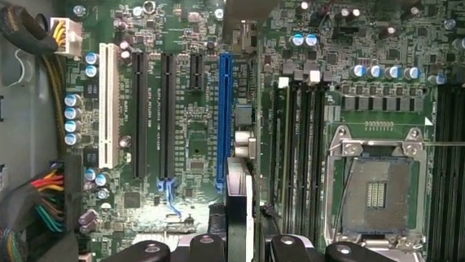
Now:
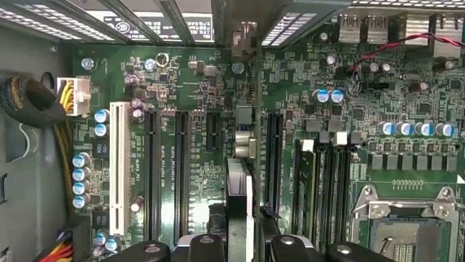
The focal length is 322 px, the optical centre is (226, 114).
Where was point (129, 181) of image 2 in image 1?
[117, 121]
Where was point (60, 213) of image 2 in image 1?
[53, 150]
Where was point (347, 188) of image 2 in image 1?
[322, 128]
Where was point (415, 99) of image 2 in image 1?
[385, 46]
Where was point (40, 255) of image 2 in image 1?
[34, 177]
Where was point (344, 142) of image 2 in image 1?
[317, 80]
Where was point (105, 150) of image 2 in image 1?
[95, 90]
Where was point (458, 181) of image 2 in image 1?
[426, 123]
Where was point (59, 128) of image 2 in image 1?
[51, 67]
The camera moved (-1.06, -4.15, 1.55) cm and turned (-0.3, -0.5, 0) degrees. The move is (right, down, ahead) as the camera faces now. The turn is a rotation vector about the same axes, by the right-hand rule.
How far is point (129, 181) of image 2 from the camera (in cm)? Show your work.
Match in image 1: (117, 121)
Lens distortion: small
Corrected for the turn = (117, 121) rotated by (0.3, 0.5, 0) degrees = (120, 119)
Parallax in y = 119 - 181 = -62 px
Pixels from centre = 119 - 114 = 5 px
Depth = (focal length * move down - pixels from centre * move ahead) / parallax = (322 * (-4.15) - 5 * 1.55) / (-62) = (-1336.3 - 7.75) / (-62) = -1344.05 / (-62) = 21.7 cm
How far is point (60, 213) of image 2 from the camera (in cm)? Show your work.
Match in image 1: (53, 150)
Lens distortion: small
Corrected for the turn = (53, 150) rotated by (0.3, 0.5, 0) degrees = (57, 148)
Parallax in y = 148 - 213 = -65 px
Pixels from centre = 148 - 114 = 34 px
Depth = (focal length * move down - pixels from centre * move ahead) / parallax = (322 * (-4.15) - 34 * 1.55) / (-65) = (-1336.3 - 52.7) / (-65) = -1389 / (-65) = 21.4 cm
